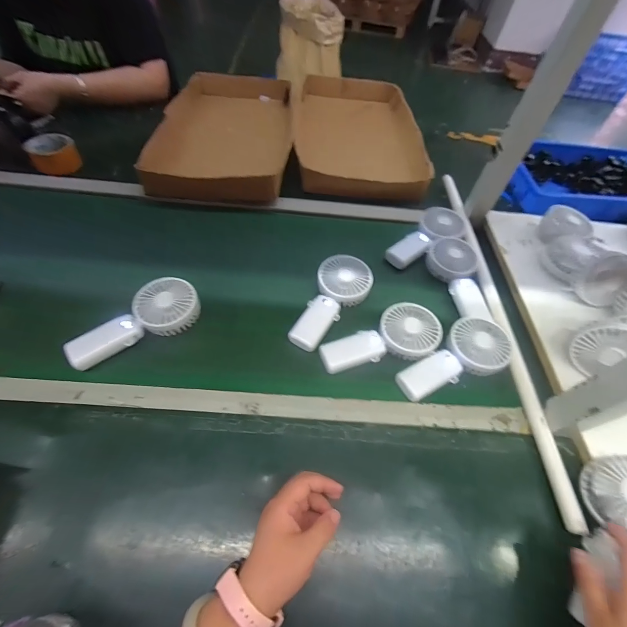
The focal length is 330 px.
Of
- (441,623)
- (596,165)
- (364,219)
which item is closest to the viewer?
(441,623)

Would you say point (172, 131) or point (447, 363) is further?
point (172, 131)

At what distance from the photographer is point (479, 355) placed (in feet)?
1.58

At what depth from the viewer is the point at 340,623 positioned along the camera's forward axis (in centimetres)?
32.2

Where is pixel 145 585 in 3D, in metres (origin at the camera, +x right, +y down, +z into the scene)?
(-0.178, 0.287, 0.345)

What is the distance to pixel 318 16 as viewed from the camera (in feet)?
4.87

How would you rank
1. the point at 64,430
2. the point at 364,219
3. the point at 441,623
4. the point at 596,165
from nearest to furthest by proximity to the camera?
the point at 441,623 < the point at 64,430 < the point at 364,219 < the point at 596,165

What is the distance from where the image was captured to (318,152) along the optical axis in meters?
0.95

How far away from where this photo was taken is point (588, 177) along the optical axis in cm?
84.3

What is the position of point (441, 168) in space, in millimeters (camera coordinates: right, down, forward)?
(377, -429, 963)

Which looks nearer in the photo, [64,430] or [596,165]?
[64,430]

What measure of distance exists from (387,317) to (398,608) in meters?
0.34

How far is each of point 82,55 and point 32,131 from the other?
0.33 m

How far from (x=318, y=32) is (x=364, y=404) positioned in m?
1.77

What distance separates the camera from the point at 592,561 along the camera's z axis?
1.028 feet

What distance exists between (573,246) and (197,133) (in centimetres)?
81.5

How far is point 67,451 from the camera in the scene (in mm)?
385

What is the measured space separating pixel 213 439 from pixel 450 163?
0.96 m

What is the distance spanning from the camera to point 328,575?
1.113 ft

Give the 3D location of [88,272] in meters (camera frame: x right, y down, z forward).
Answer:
(-0.518, -0.095, 0.752)

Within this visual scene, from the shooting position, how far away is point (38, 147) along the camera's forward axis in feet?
2.23

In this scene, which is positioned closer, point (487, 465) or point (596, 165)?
point (487, 465)

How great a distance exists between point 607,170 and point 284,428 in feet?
3.33
